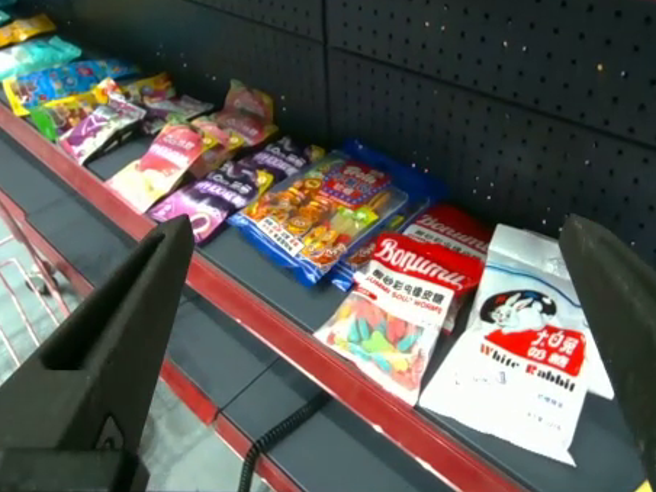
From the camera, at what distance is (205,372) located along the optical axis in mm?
961

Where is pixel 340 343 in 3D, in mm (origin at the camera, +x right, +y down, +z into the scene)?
(14, 104, 506)

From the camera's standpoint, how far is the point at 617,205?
0.524 metres

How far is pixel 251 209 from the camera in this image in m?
0.632

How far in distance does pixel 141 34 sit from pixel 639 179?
37.39 inches

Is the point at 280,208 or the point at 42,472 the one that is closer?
the point at 42,472

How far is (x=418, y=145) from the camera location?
2.186 ft

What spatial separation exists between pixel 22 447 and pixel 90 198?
77.2 centimetres

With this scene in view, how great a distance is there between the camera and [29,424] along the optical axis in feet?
0.234

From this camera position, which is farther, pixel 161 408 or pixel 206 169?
pixel 161 408

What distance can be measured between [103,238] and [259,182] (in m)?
0.759

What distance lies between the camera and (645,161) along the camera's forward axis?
0.483 meters

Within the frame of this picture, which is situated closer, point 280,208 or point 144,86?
point 280,208

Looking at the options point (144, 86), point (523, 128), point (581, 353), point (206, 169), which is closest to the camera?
point (581, 353)

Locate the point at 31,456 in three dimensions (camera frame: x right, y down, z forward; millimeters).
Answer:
(-41, 29, 67)

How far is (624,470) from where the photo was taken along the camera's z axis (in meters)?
0.409

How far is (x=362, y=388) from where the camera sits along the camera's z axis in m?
0.488

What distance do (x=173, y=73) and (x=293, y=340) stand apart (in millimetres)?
717

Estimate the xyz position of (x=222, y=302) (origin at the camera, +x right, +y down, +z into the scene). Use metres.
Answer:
(-0.128, 0.071, 0.590)

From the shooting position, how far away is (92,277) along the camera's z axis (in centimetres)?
118.4

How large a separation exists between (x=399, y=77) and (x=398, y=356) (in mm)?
362

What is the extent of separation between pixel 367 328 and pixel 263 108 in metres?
0.502

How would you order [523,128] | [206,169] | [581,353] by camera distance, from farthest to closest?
[206,169]
[523,128]
[581,353]
